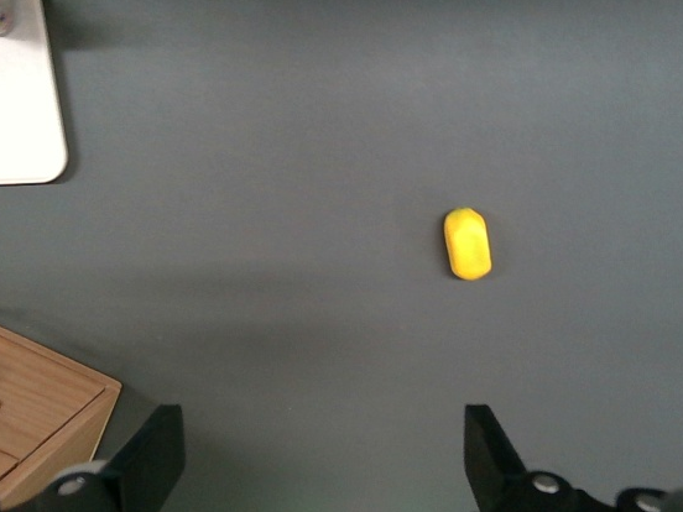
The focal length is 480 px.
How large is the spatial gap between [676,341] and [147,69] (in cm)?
70.6

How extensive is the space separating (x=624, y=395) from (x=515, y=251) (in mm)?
241

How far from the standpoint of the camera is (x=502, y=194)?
0.546 meters

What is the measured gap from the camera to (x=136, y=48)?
529 millimetres

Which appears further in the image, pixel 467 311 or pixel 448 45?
pixel 467 311

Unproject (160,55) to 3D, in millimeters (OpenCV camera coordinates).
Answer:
(-202, -225, 529)

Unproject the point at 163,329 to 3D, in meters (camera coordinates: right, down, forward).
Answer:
(-0.225, 0.093, 0.607)

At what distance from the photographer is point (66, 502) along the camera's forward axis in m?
0.095

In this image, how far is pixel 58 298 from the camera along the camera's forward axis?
0.605 metres

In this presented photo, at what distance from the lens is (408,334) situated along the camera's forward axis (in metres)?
0.592

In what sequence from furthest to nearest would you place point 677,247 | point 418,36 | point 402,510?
point 402,510
point 677,247
point 418,36

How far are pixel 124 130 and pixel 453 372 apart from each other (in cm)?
49.2

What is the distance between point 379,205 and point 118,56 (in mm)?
339

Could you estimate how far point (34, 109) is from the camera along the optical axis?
1.800 feet

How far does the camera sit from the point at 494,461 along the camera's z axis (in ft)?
0.343

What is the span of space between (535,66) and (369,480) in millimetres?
555

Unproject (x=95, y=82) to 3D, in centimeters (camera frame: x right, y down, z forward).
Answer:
(-27.9, -19.8, 54.0)

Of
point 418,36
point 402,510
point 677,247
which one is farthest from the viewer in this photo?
point 402,510

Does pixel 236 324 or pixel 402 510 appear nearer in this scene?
pixel 236 324

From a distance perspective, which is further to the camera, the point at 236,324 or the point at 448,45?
the point at 236,324

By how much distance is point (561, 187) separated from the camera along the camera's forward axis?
0.540m

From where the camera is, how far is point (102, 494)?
0.104 meters

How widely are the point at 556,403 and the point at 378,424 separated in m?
0.229
